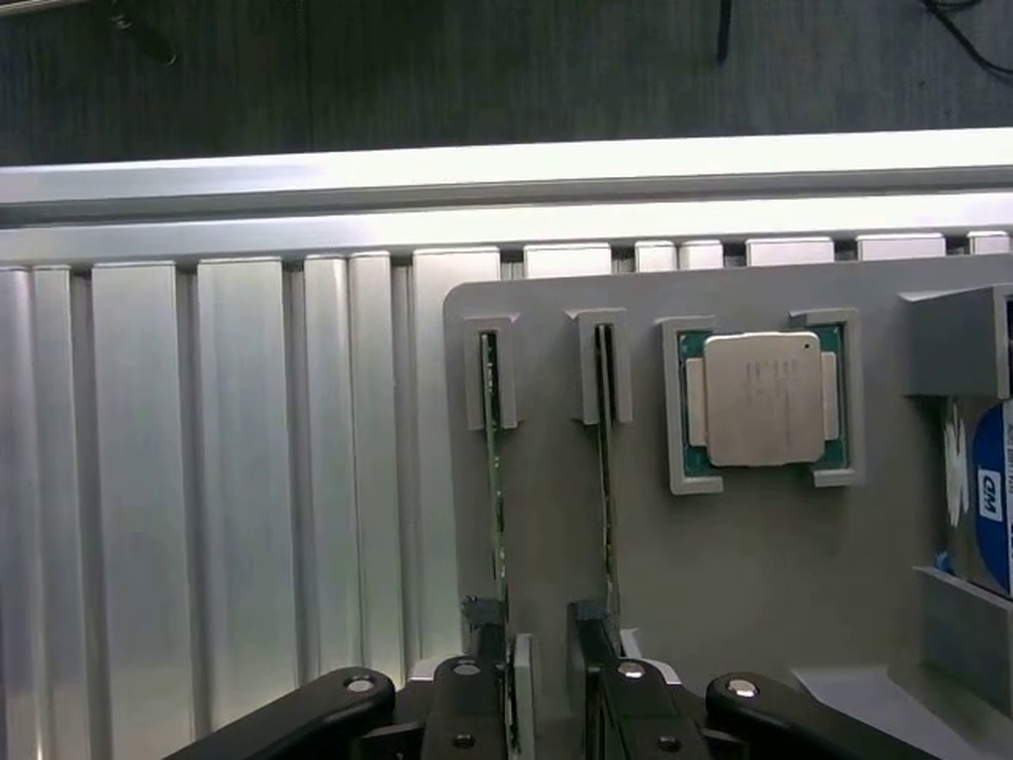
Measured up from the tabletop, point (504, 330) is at three centimetres.
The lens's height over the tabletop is twenty-three centimetres.
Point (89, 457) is zero centimetres above the tabletop.
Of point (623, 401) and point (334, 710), point (334, 710) is higher.
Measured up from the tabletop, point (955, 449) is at two centimetres.
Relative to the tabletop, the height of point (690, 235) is zero centimetres.
